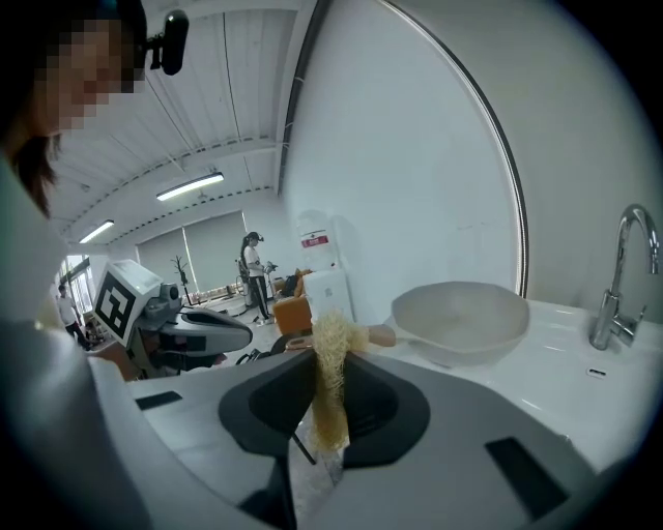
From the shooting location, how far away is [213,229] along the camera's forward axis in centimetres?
308.3

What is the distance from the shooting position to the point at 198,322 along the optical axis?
0.15 metres

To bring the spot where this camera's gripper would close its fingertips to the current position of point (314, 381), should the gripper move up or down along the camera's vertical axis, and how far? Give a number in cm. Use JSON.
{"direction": "down", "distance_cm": 2.2}

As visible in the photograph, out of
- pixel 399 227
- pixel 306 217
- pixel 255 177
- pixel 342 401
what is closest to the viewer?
pixel 342 401

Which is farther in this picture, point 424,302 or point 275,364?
point 424,302

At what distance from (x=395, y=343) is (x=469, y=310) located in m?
0.28

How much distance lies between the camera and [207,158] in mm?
1639

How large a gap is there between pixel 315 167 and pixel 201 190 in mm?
2796

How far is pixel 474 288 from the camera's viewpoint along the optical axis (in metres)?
0.34

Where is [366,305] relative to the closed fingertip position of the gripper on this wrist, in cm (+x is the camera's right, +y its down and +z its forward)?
(25.9, 18.4, 94.2)

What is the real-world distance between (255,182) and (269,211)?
0.73 metres

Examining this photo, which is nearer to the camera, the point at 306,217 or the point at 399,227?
the point at 399,227

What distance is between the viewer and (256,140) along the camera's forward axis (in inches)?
70.81

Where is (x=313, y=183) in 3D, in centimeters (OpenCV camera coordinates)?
(-15.6, -85.4, 140.8)

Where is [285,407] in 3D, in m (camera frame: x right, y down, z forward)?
(-0.024, 0.074, 0.068)

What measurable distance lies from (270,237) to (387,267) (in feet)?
10.68

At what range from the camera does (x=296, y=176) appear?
1.88m

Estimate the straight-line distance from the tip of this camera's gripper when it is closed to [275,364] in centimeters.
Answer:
3.8

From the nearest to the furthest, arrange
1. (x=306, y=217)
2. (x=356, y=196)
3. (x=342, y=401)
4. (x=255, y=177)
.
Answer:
(x=342, y=401)
(x=356, y=196)
(x=306, y=217)
(x=255, y=177)

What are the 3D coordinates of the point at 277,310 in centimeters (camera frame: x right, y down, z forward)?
(-55.1, 40.8, 158.6)

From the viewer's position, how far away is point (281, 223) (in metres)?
3.50

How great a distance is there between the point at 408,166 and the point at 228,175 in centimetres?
316.5

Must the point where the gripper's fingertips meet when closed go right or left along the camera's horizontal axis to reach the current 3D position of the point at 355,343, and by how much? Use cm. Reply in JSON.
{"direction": "right", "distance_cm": 2.5}

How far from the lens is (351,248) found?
1.05m

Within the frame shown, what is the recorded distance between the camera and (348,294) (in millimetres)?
1218

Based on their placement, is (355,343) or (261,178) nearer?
(355,343)

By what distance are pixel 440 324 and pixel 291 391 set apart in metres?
0.42
